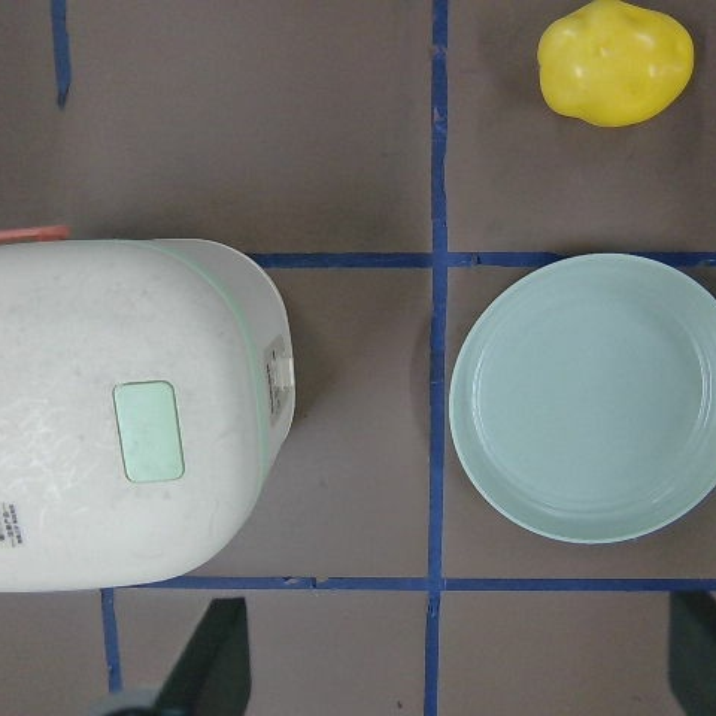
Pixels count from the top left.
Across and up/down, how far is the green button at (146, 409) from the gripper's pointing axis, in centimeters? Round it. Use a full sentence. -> Aligning the claw with the green button at (146, 409) in the gripper's frame takes 12cm left and 2cm up.
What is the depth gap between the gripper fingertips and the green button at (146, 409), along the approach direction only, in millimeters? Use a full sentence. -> To be level with the green button at (146, 409), the gripper must still advance 145mm.
